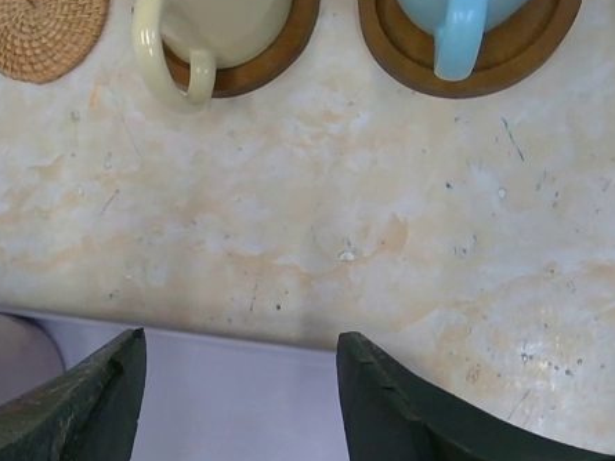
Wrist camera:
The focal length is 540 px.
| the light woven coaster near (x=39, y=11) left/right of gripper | Left |
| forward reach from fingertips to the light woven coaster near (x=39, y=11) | 26.4 cm |
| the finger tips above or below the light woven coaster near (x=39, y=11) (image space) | Below |
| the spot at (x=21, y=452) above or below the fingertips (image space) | Below |
